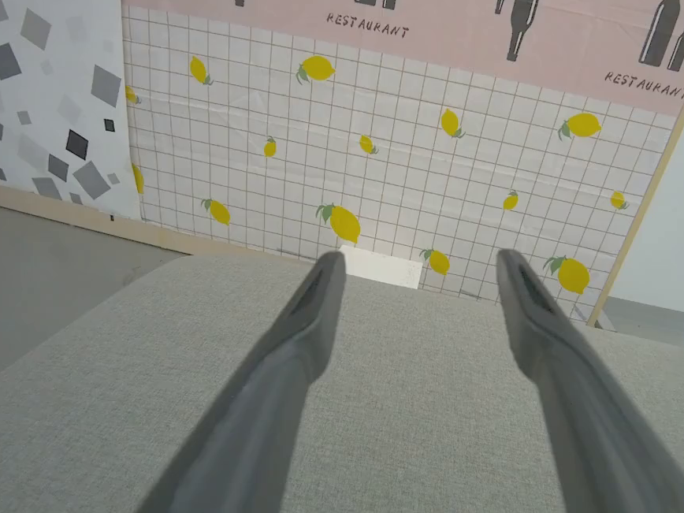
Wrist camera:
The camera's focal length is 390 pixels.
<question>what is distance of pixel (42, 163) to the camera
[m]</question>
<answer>1.196</answer>
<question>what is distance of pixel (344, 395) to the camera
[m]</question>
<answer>0.313</answer>
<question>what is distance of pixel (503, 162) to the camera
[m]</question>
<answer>0.821</answer>
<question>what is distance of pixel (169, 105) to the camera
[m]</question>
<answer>0.991</answer>
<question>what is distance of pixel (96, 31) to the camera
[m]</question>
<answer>0.948</answer>
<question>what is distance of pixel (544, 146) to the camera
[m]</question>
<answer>0.781</answer>
